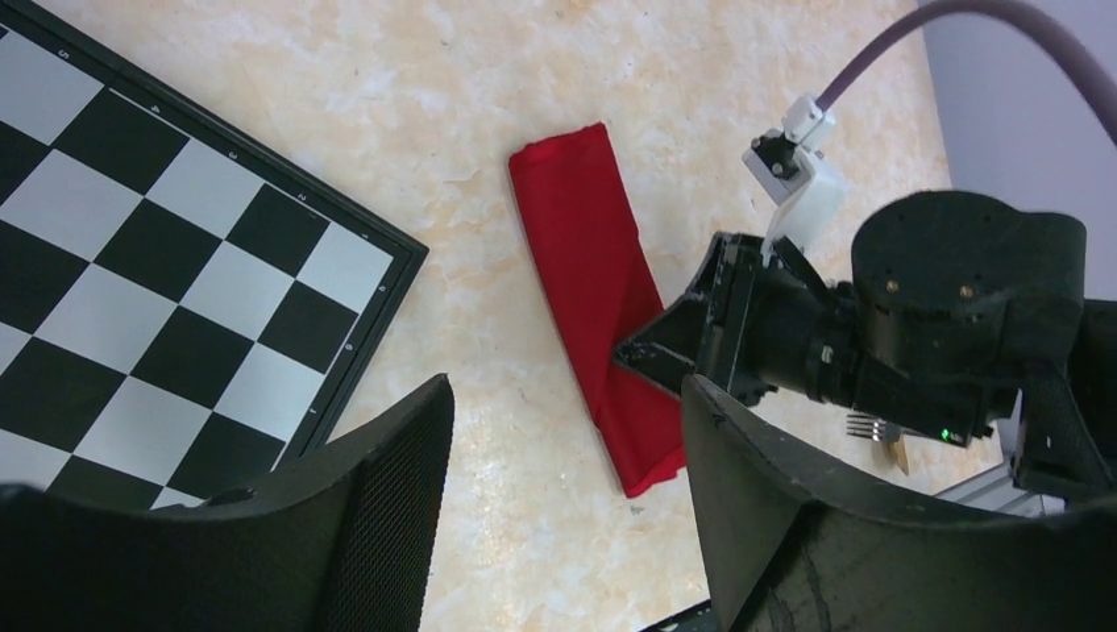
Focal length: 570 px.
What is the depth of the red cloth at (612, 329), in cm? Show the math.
Actual span ≈ 24.5 cm
Edge pixels: (551, 139), (661, 480)
Apparent span = √((661 − 551)² + (480 − 139)²) = 358 px
Distance = focal length × actual span / apparent span = 570 × 24.5 / 358 = 39.0 cm
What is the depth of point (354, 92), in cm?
32.9
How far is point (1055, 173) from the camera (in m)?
0.656
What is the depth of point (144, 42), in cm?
27.8
